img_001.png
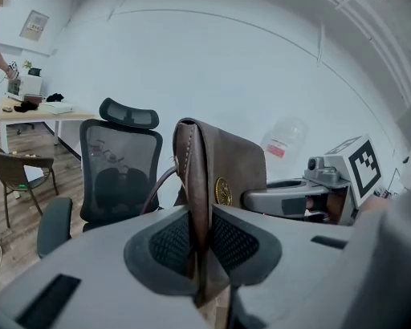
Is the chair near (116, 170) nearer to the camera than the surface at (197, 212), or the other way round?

The nearer to the camera, of the surface at (197, 212) and the chair near (116, 170), is the surface at (197, 212).

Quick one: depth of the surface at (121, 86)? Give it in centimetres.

By my estimate, the surface at (121, 86) is 90cm from the camera.

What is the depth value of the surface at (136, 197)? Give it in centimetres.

The surface at (136, 197) has a depth from the camera of 67cm.

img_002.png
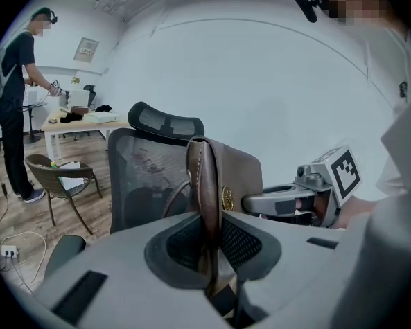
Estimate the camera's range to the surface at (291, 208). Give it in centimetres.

Relative to the camera, the surface at (291, 208) sits at a depth of 11cm.

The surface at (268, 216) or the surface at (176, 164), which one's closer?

Looking at the surface at (176, 164) and the surface at (268, 216), what sits nearer the lens is the surface at (268, 216).

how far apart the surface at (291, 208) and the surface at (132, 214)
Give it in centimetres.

The straight-line distance between the surface at (291, 208) and the surface at (132, 214) is 56cm.

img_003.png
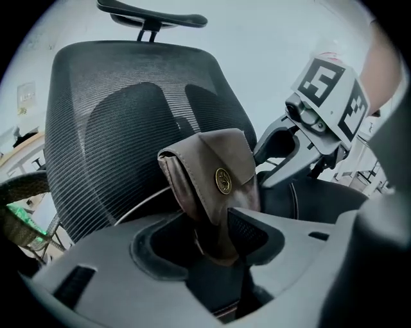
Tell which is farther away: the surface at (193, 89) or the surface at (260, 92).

Between the surface at (193, 89) and the surface at (260, 92), the greater distance from the camera belongs to the surface at (260, 92).

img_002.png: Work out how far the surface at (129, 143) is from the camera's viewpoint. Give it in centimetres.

The z-distance from the camera to the surface at (129, 143) is 43cm.

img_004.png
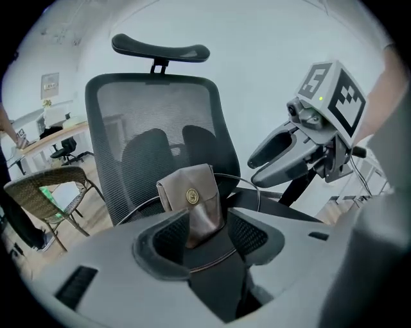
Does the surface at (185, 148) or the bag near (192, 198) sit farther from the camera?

Comparing the surface at (185, 148) with the bag near (192, 198), the object at greater depth is the surface at (185, 148).

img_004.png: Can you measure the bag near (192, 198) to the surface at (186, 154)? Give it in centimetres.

The 3D distance between the bag near (192, 198) and the surface at (186, 154) comes to 13cm.

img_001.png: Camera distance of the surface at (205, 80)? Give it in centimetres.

The distance from the camera to the surface at (205, 80) is 85cm.

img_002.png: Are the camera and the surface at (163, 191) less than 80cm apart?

Yes.

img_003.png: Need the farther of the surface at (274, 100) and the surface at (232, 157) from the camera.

In terms of distance to the camera, between the surface at (274, 100) and the surface at (232, 157) the larger belongs to the surface at (274, 100).

